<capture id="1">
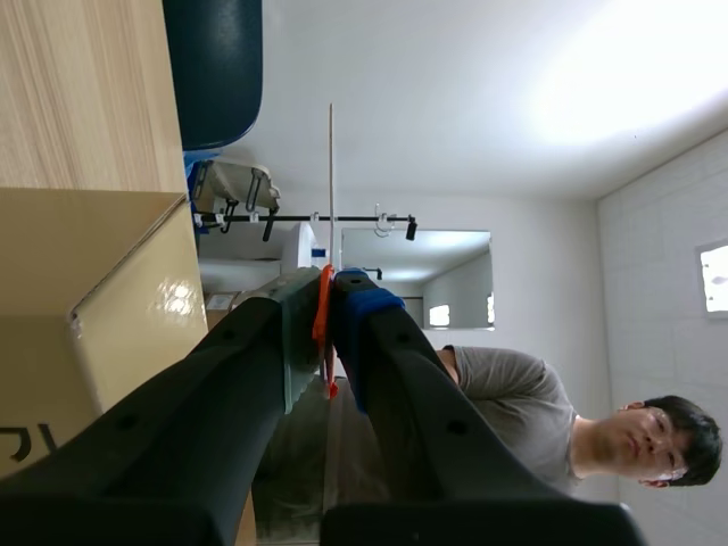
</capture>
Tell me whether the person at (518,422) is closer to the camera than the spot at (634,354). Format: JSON {"answer": true}
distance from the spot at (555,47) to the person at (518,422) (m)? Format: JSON {"answer_m": 1.12}
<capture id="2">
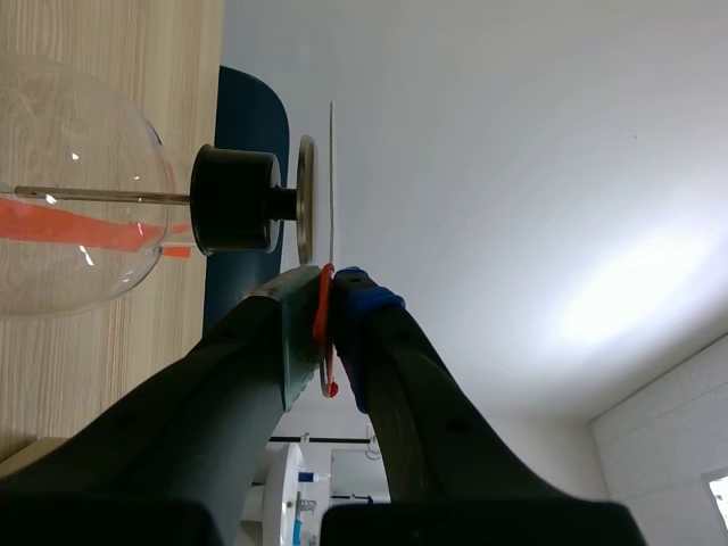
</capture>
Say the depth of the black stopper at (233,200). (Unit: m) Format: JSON {"answer_m": 0.14}
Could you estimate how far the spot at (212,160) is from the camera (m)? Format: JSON {"answer_m": 0.14}
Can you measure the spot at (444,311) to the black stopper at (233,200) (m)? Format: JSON {"answer_m": 1.61}
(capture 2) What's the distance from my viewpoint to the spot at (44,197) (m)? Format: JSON {"answer_m": 0.13}
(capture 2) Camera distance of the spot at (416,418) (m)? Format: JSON {"answer_m": 0.07}
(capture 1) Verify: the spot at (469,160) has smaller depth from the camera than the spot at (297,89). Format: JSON {"answer": false}
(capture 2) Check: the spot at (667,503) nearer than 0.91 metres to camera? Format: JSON {"answer": false}
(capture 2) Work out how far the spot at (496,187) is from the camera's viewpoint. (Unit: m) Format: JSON {"answer_m": 1.22}
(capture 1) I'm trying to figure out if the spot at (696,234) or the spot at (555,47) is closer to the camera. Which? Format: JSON {"answer": "spot at (555,47)"}
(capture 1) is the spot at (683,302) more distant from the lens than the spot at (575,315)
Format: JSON {"answer": false}
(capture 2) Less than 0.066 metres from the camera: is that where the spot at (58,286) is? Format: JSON {"answer": false}
